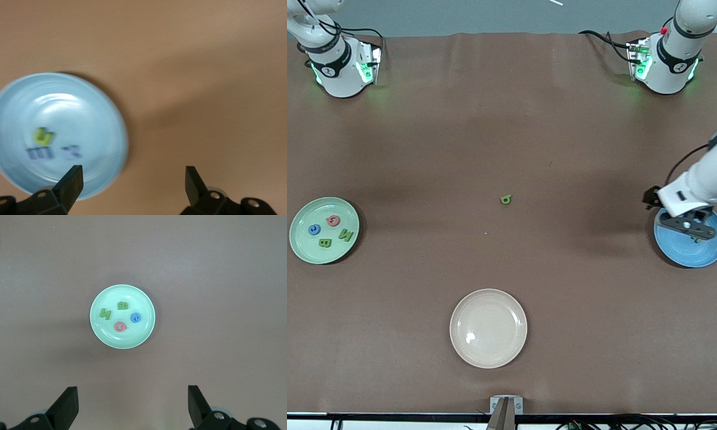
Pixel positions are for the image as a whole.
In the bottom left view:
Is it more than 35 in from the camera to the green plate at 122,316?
no
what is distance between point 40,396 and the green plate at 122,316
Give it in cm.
Looks like 39.7 cm.
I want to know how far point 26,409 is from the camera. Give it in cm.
About 64.3 cm from the camera.
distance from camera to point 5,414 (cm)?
Approximately 64.5 cm.
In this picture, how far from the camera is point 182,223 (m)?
About 0.547 m.
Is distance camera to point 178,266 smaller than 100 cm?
yes
